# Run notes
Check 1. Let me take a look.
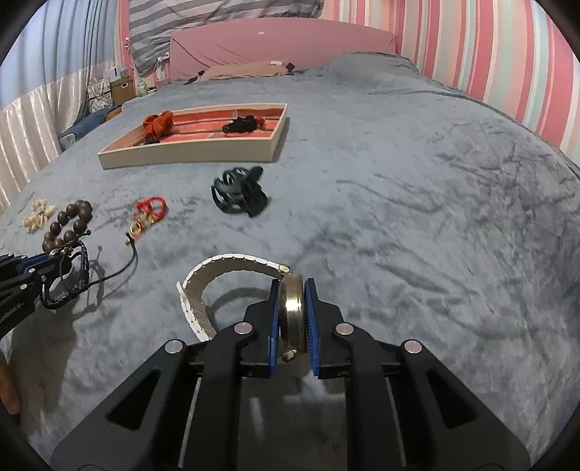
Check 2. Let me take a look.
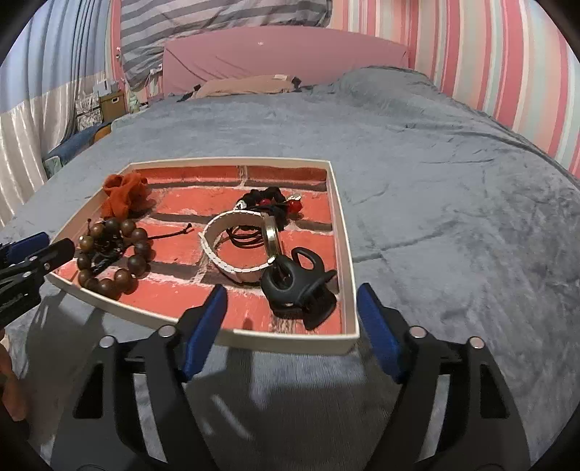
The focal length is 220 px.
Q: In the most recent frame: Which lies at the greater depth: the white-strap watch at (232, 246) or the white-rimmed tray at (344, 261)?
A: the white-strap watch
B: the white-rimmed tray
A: A
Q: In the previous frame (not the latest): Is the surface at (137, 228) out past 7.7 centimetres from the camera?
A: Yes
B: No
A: A
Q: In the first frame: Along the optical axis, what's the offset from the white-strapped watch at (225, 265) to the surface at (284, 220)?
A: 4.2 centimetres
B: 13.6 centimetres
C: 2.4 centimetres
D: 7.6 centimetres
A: D
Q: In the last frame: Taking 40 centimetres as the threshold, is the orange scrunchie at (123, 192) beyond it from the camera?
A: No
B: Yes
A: A
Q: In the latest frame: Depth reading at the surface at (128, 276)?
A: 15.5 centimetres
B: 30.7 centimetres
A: A
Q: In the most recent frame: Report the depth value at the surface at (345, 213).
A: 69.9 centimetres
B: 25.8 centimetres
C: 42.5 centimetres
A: B
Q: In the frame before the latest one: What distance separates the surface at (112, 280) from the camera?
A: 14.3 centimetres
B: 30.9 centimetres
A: A
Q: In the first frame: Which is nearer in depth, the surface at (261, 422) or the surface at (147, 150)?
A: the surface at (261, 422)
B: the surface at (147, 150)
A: A
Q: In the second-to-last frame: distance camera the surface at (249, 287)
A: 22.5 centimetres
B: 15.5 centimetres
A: B
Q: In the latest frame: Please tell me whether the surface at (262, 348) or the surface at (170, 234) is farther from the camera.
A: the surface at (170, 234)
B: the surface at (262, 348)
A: A
